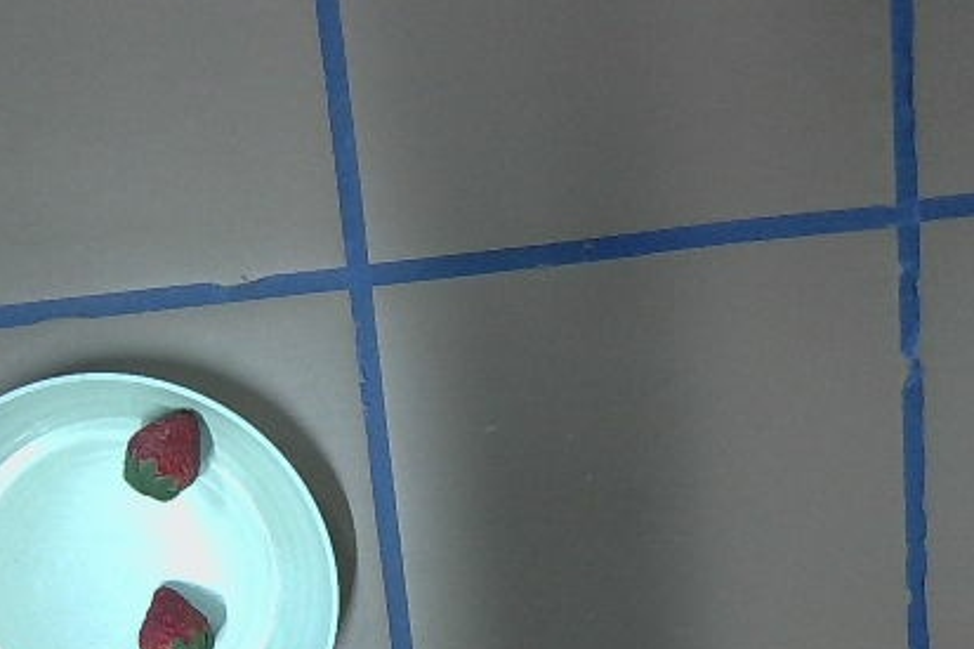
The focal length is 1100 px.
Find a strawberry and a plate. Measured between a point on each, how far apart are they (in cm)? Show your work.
Strawberry: pixel (161, 463), depth ≈ 45.3 cm
Plate: pixel (29, 562), depth ≈ 49.5 cm
Offset across the image ≈ 8.3 cm
Depth offset = 49.5 − 45.3 = 4.2 cm
Distance = √(offset across the image² + depth offset²) = √(8.3² + 4.2²) = 9.3 cm
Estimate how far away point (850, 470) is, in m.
0.494
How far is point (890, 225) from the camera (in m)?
0.474
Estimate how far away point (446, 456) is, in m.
0.492
